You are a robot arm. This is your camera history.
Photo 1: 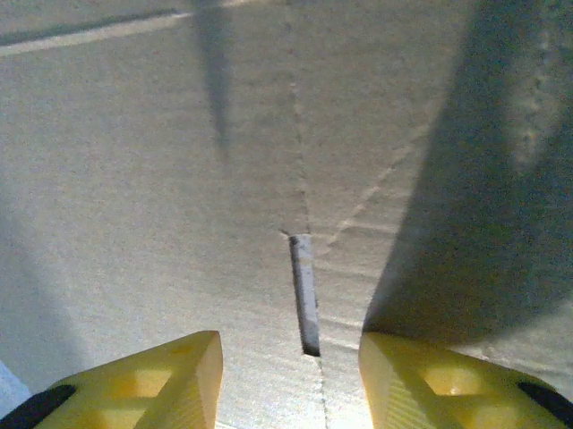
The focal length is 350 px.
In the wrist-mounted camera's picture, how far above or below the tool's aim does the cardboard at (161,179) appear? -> I'd say 3.8 cm up.
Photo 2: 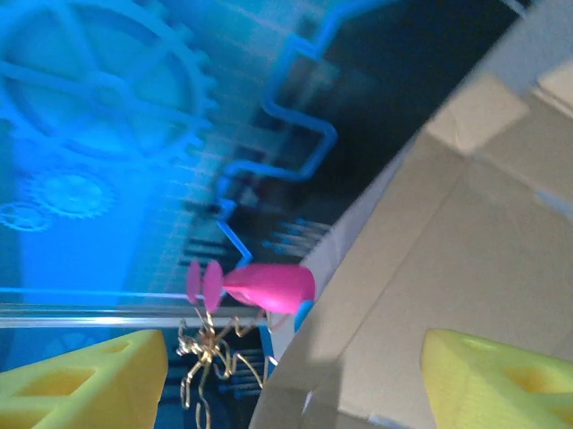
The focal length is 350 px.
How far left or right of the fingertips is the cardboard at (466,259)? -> 11.4 cm right or so.
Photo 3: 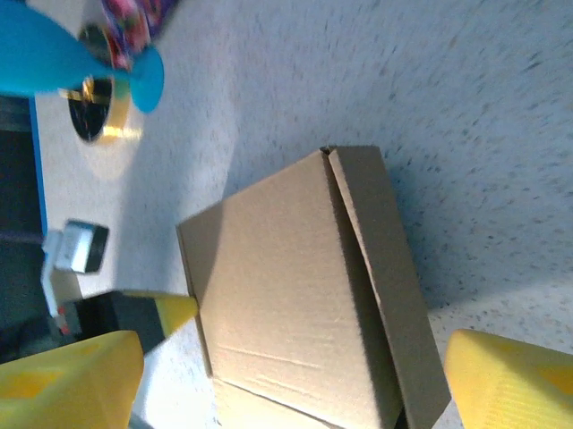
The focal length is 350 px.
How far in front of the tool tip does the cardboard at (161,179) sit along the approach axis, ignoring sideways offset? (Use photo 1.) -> That'd be 2.5 cm.
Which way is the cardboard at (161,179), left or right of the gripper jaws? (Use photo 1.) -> That's left.
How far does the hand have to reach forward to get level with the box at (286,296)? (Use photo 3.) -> 9.4 cm.
